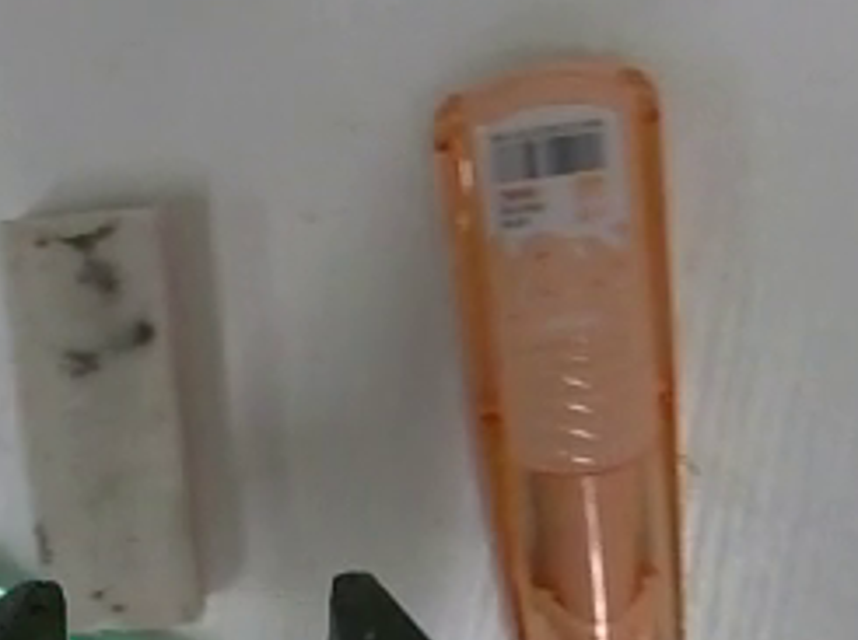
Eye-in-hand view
Would the test x < width / 2 evaluate to true for the dirty white eraser? -> yes
If only the left half of the picture were blacked out, would the orange case at pixel (583, 421) be mostly blacked out too? -> no
